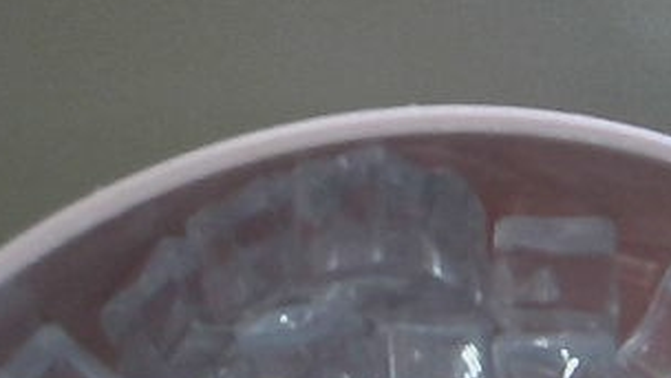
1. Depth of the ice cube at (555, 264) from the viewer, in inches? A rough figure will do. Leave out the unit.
7
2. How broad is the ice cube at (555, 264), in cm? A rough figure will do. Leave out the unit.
2
